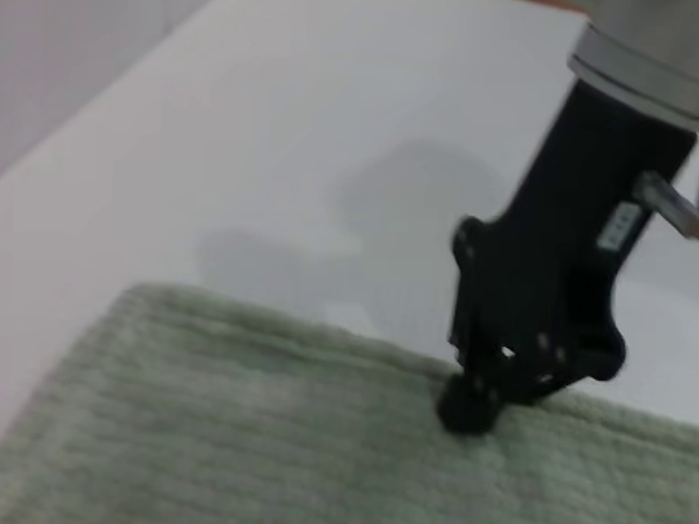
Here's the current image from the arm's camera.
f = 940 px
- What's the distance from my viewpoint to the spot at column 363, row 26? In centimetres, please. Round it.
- 65cm
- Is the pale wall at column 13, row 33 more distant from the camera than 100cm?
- no
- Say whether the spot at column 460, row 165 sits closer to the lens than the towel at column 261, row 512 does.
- no
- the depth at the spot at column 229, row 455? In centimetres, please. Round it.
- 35cm
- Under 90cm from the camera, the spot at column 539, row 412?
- yes
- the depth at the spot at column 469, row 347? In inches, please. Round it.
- 14in
